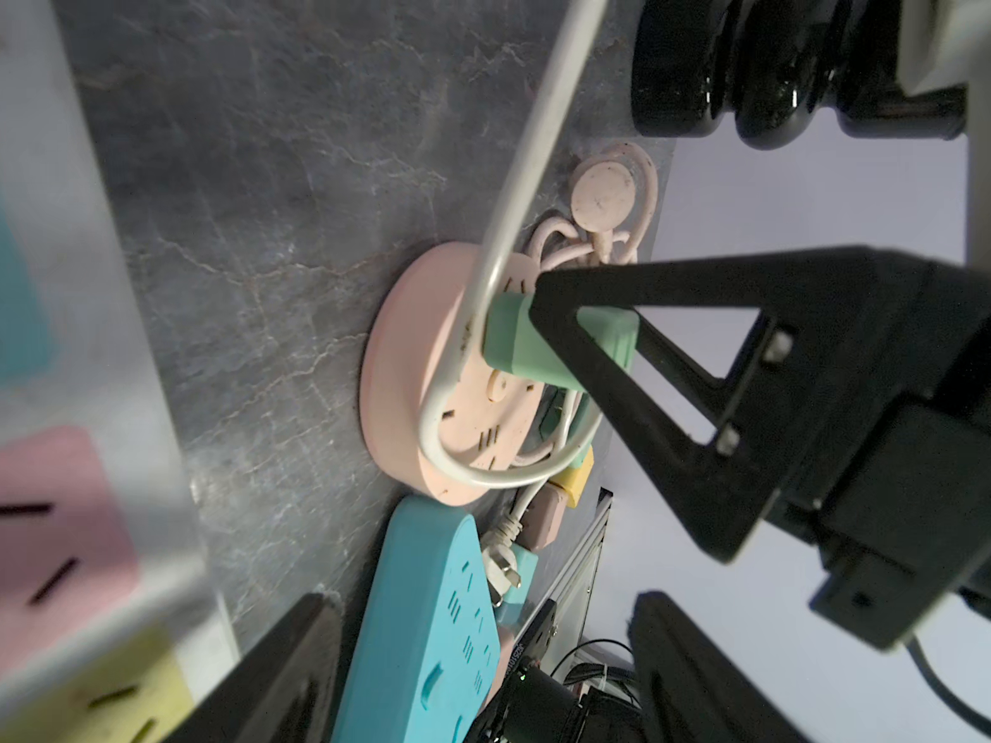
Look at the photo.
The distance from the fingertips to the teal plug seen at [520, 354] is 7.8 centimeters.
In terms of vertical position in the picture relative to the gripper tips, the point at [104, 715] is further down.
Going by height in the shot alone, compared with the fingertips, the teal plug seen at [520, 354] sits higher.
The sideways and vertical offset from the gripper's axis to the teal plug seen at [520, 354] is 1.5 centimeters right and 2.7 centimeters up.
